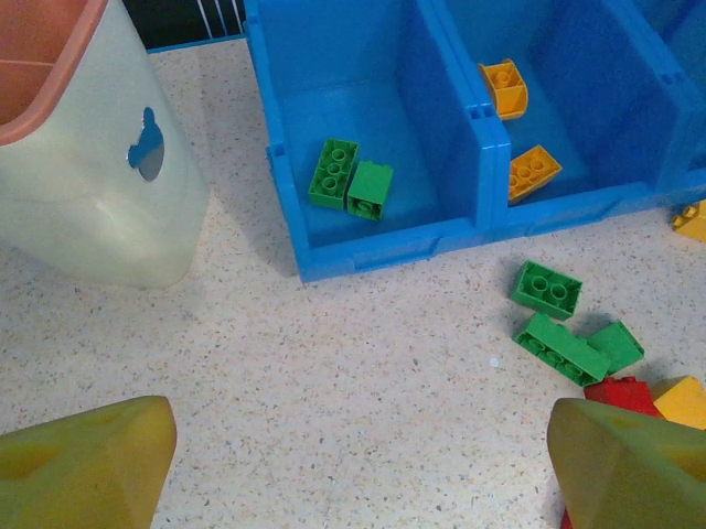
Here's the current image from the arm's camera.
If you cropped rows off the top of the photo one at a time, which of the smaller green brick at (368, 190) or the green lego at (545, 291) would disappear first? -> the smaller green brick
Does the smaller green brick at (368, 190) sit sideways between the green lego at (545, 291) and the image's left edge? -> yes
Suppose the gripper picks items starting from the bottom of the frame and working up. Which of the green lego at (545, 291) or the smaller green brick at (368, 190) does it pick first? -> the green lego
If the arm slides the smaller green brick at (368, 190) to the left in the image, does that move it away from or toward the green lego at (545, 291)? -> away from
